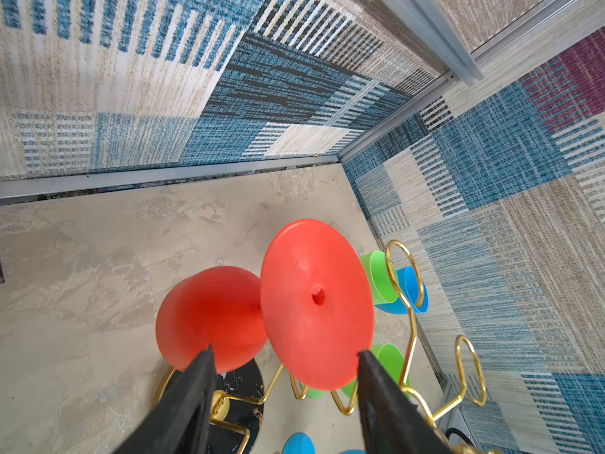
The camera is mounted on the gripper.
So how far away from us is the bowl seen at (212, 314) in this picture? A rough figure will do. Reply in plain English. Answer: Maybe 168 millimeters.
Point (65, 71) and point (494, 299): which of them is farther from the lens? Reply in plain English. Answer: Farther: point (494, 299)
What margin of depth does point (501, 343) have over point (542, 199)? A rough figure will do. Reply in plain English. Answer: by 114 millimeters
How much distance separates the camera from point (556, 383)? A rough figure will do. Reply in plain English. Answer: It's roughly 659 millimeters from the lens.
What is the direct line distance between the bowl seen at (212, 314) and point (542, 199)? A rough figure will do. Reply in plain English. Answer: I'd say 737 millimeters.
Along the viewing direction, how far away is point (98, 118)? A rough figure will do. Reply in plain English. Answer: About 283 millimeters from the camera.
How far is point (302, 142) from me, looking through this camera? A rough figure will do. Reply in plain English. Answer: Its depth is about 640 millimeters.
